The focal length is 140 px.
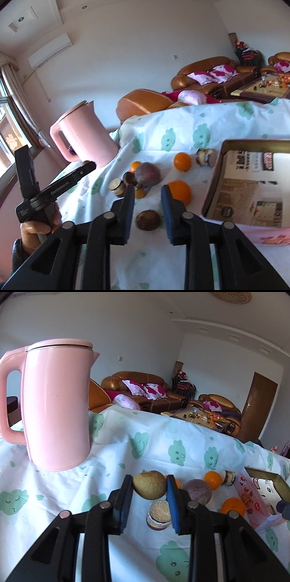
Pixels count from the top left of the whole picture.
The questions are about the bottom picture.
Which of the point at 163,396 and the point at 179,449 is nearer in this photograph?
the point at 179,449

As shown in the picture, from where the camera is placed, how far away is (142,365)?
305.2 centimetres

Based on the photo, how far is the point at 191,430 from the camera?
0.340m

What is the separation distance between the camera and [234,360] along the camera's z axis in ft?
10.298

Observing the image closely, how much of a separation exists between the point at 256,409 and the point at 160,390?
3167 millimetres

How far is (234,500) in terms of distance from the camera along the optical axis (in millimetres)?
177

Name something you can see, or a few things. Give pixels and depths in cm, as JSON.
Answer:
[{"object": "cloud-print tablecloth", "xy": [113, 448], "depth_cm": 26.1}, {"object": "pink kettle", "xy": [55, 408], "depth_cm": 17.0}]

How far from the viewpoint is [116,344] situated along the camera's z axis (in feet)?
7.321

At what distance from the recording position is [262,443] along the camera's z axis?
9.895 feet

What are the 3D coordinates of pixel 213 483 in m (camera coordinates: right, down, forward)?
(0.133, 0.089, 0.230)

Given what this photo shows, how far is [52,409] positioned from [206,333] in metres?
4.930

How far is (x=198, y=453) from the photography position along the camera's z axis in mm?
315

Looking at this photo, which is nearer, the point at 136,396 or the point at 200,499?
the point at 200,499

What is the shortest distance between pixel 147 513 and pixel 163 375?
4274 mm

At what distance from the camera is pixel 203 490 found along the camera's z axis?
0.579 feet

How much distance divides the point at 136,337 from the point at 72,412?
3170mm

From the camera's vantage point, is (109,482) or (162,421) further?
(162,421)

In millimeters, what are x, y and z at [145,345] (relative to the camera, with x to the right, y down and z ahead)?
(-4, -2239, 2809)
